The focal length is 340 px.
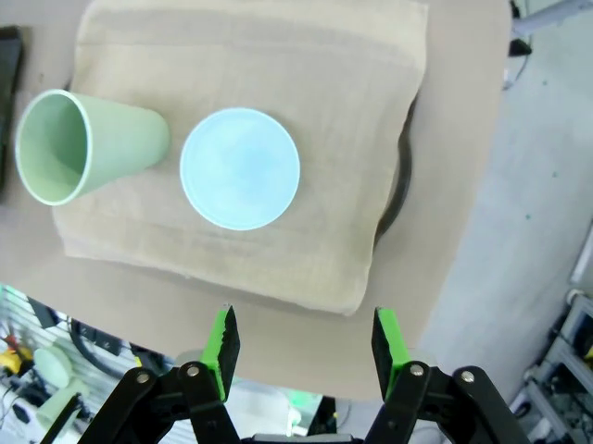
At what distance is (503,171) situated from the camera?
47.43 inches

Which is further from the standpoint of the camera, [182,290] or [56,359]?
[56,359]

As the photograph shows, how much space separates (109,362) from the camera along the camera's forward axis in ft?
2.10

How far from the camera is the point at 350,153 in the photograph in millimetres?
344

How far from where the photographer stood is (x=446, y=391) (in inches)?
3.80

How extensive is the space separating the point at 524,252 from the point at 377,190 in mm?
1346

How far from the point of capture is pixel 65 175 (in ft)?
0.82

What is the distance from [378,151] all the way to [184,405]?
308mm

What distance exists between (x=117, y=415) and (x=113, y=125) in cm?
21.5

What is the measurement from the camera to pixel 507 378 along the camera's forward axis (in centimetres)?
149.8

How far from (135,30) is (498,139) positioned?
1.33 m

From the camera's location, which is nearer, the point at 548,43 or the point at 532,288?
the point at 548,43

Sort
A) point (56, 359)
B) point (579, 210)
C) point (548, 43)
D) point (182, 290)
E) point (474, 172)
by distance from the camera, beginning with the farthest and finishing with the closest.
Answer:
1. point (579, 210)
2. point (548, 43)
3. point (56, 359)
4. point (182, 290)
5. point (474, 172)

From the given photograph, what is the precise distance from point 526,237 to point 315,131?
138.3cm

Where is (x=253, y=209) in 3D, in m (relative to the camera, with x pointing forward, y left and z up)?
(0.318, 0.042, 0.019)

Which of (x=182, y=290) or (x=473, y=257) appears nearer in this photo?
(x=182, y=290)

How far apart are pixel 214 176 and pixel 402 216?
0.21 meters

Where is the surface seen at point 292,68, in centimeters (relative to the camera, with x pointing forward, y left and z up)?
(32.2, 0.5, 16.6)

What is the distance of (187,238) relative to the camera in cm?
37.5

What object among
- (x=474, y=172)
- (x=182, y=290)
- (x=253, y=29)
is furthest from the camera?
(x=182, y=290)

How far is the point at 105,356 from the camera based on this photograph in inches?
25.02

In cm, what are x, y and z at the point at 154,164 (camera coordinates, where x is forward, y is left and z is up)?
(36.1, 16.5, 7.5)

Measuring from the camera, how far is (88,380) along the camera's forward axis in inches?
26.18
